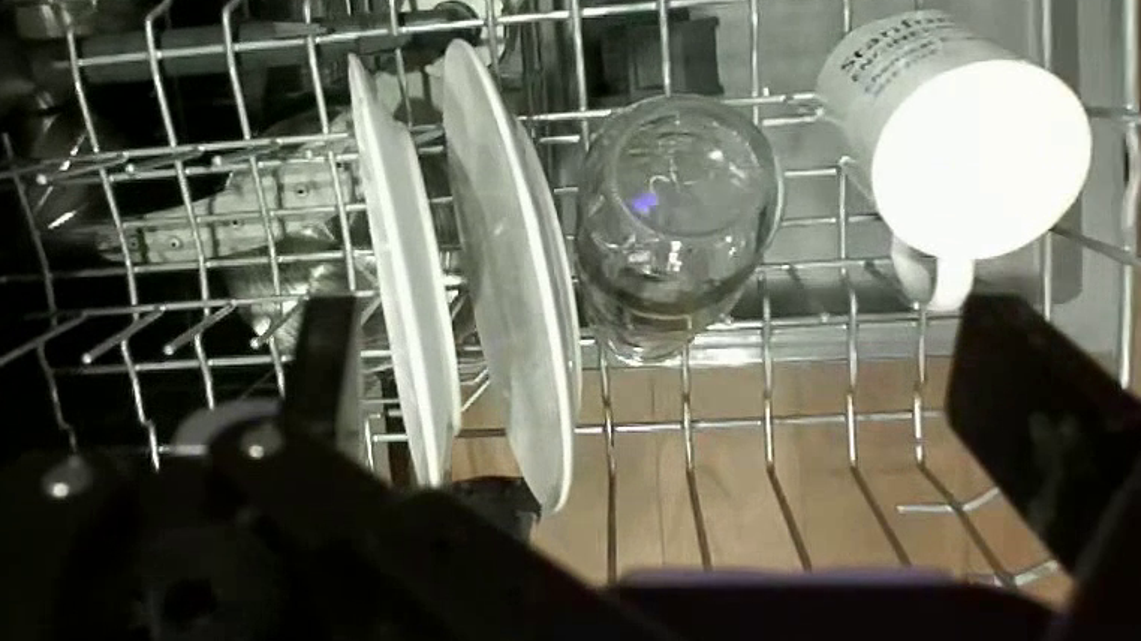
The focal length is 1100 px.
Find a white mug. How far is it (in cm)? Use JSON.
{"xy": [969, 153], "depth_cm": 41.9}
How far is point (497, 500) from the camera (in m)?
0.552
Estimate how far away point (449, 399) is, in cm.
42.2
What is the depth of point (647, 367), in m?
0.579
